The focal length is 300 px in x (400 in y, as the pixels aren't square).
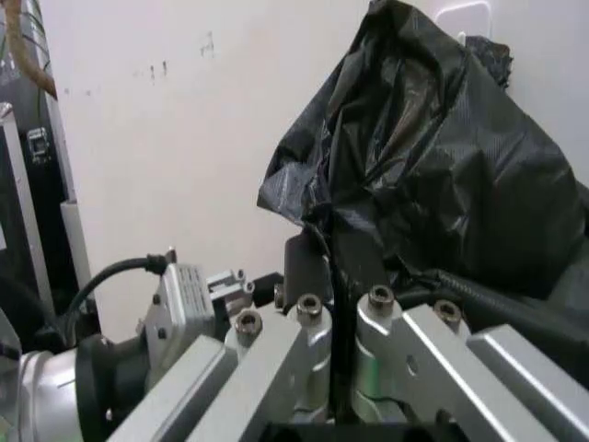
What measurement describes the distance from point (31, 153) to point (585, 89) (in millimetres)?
1639

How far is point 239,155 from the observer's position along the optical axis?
45.0 centimetres

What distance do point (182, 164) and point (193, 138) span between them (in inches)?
1.70

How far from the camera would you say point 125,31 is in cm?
51.7

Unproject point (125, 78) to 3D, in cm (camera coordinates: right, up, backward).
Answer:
(-29.7, 19.5, -53.7)

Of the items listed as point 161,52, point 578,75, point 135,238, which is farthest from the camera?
point 135,238

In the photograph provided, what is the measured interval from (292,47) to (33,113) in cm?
138.5

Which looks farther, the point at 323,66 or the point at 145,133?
the point at 145,133

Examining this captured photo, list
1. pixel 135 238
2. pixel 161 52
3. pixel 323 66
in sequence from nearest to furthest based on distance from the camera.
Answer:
pixel 323 66, pixel 161 52, pixel 135 238

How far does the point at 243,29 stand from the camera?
41.3 centimetres

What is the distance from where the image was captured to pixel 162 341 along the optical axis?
0.191 m

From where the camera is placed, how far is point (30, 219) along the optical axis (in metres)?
0.975

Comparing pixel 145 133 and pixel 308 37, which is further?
pixel 145 133

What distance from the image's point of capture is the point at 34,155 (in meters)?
1.227

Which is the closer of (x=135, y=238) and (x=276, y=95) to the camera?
(x=276, y=95)

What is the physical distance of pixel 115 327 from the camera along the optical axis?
0.693 m

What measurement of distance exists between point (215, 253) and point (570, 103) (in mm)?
464

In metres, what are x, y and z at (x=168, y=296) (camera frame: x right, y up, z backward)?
(-0.078, -0.035, -0.191)

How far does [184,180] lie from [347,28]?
0.318 meters

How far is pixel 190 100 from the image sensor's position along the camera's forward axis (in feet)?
1.566

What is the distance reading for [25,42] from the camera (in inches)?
39.12

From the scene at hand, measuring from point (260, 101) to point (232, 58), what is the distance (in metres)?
0.066

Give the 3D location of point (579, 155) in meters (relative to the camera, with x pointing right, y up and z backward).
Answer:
(0.268, 0.047, -0.274)
